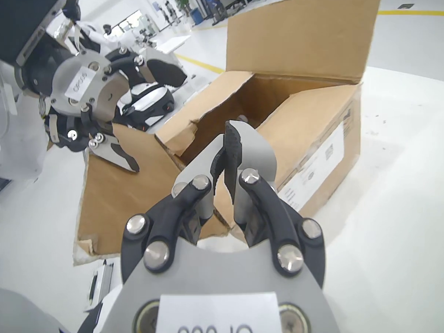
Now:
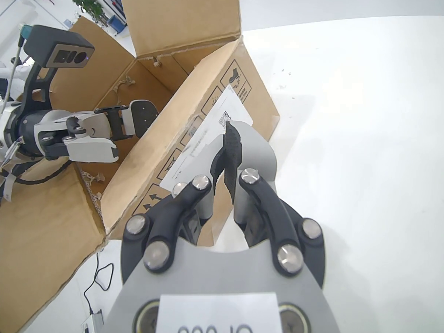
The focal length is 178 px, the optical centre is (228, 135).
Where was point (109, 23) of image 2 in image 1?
[191, 14]
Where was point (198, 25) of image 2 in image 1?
[314, 61]
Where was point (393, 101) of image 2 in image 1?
out of view
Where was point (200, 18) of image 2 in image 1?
[319, 57]
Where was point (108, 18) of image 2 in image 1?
[191, 9]
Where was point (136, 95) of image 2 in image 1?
hidden
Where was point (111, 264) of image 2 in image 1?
hidden
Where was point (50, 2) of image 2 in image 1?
out of view
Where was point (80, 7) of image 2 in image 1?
out of view
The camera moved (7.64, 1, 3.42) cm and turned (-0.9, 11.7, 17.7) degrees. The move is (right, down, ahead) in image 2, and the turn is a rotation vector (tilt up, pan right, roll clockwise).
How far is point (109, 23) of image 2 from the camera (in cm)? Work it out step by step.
In image 1: (191, 14)
Lens distortion: too large to triangulate
Estimated depth ≈ 496.1 cm
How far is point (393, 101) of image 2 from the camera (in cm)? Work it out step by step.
In image 1: out of view, so can't triangulate
Estimated depth ≈ 22.3 cm
